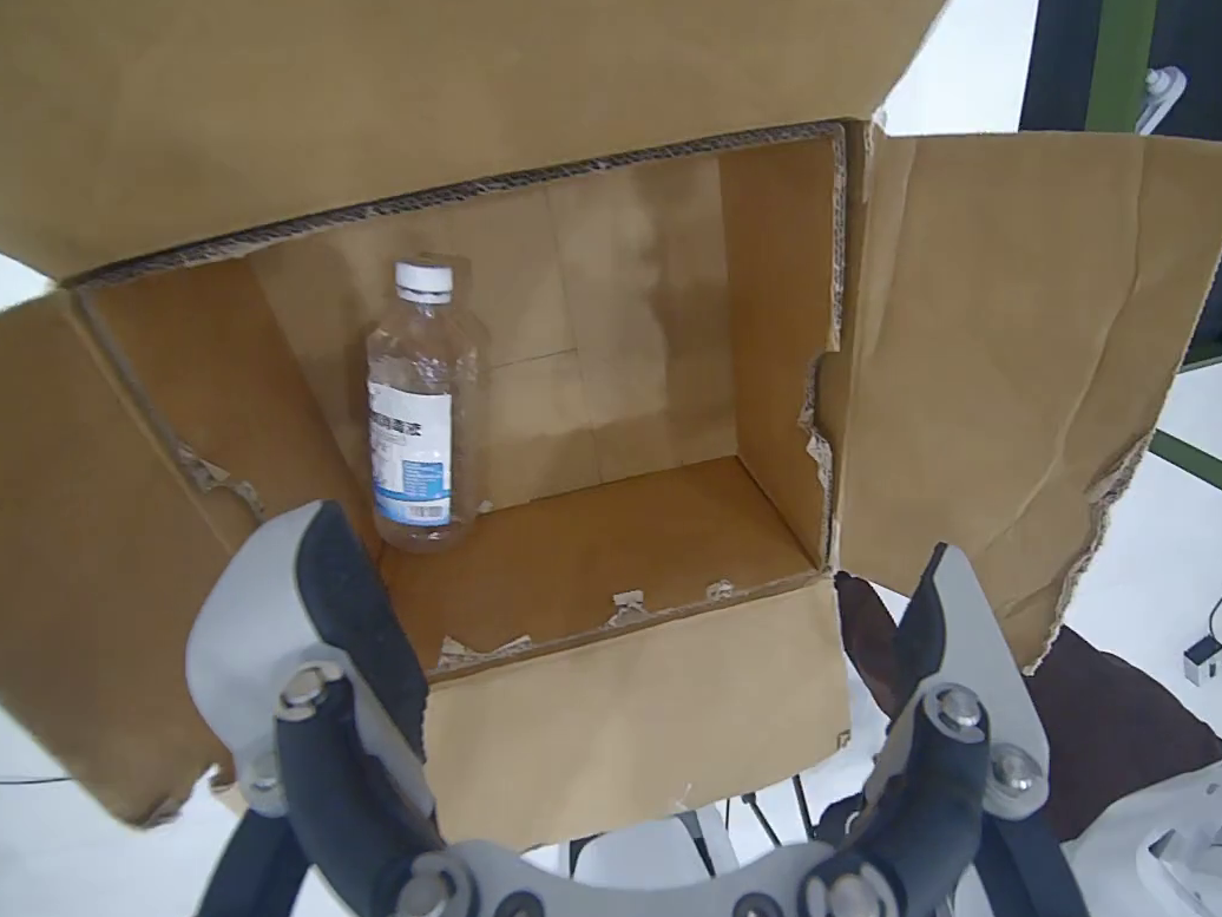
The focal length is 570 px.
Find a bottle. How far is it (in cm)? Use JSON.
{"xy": [425, 359], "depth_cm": 33.0}
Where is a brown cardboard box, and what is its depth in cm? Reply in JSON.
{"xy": [782, 341], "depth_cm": 31.9}
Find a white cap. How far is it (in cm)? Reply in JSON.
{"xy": [420, 281], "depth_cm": 31.6}
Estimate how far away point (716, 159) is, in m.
0.34
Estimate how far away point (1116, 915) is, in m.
0.35
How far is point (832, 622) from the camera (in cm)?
35.1
